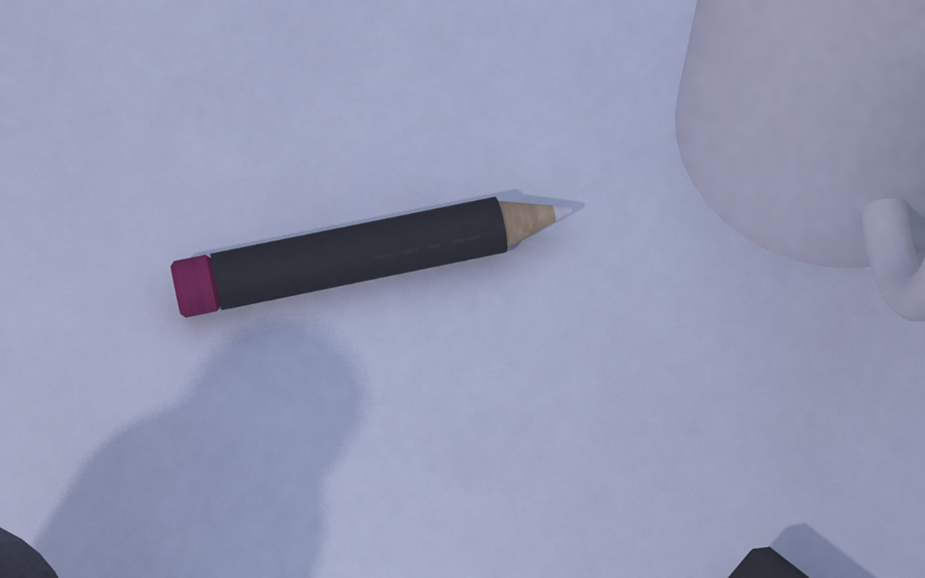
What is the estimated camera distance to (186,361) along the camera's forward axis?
45.0 centimetres

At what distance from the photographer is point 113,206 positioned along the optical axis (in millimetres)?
468

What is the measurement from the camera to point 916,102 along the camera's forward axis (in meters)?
0.401

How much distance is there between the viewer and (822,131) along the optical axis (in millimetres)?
416

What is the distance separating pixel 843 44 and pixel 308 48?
149mm

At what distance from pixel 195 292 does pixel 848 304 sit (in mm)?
146

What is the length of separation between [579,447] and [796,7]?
0.363 feet

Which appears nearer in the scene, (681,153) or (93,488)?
(93,488)

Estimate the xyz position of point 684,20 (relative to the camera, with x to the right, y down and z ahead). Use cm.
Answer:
(5.4, -6.5, 49.4)

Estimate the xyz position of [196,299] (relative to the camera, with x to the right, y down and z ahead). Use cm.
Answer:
(-5.8, 0.2, 44.6)

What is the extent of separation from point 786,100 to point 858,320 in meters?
0.067

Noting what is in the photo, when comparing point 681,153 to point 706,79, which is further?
point 681,153

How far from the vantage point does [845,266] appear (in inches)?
18.23

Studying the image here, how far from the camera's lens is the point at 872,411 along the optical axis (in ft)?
1.469

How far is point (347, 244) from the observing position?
450mm

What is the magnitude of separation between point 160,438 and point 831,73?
0.163 meters

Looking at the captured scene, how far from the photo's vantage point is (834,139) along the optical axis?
0.417m

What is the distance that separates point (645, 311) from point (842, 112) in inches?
2.88

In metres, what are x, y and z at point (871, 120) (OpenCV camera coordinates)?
(0.082, -0.034, 0.408)

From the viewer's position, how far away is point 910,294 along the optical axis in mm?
405

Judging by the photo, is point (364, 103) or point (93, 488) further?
point (364, 103)
